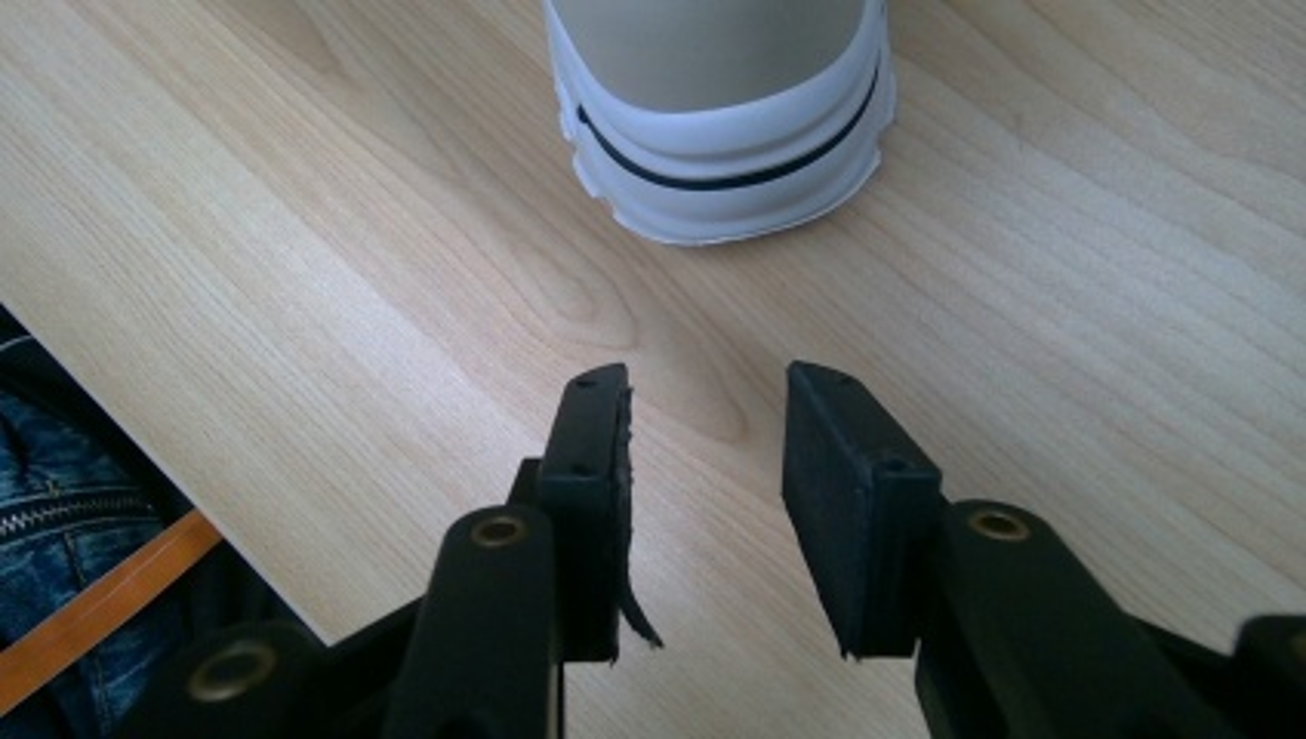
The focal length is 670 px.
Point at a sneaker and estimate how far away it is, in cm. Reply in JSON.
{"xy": [728, 96], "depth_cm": 12.5}
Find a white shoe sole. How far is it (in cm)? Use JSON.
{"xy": [719, 177], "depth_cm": 14.0}
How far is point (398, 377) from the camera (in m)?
0.18
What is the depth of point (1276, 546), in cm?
15.2
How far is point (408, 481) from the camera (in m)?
0.18
